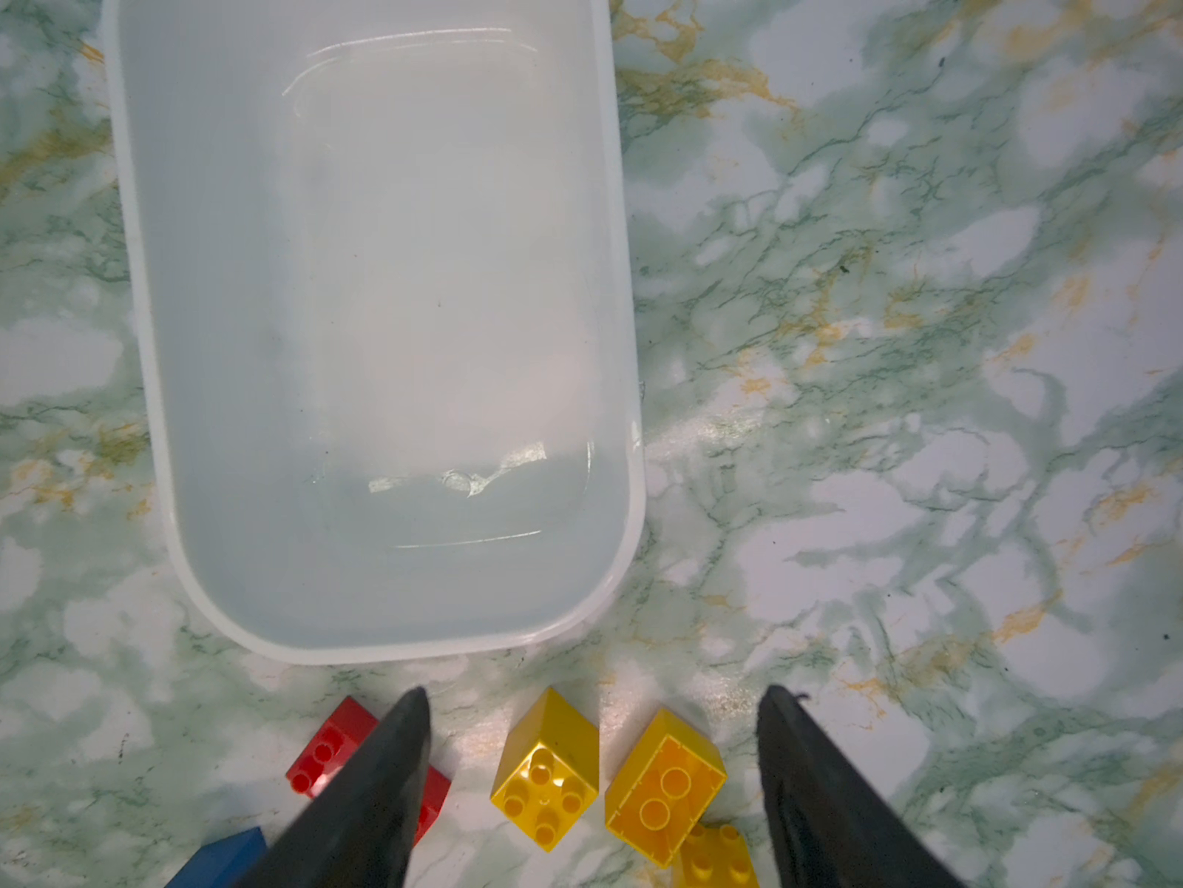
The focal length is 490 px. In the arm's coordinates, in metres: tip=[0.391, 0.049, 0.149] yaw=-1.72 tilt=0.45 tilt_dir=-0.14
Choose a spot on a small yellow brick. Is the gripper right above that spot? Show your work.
Small yellow brick: pixel (713, 858)
Where the gripper would land: (587, 587)
Offset right in the picture: about 0.016 m
Offset up in the picture: about 0.002 m
Picture right, in the arm's axes = (cos(yaw), sin(yaw)) = (cos(-1.72), sin(-1.72)) = (-0.149, -0.989)
Picture up, in the arm's axes = (-sin(yaw), cos(yaw)) = (0.989, -0.149)
Move = offset right * picture right + offset up * picture up = 0.016 * (-0.149, -0.989) + 0.002 * (0.989, -0.149) = (0.000, -0.016) m
Goal = tip + move = (0.391, 0.049) + (0.000, -0.016) = (0.391, 0.033) m
Distance to move = sqrt(0.000^2 + (-0.016)^2) = 0.016 m
Lined up (within 0.02 m)? 0.016 < 0.02, so yes
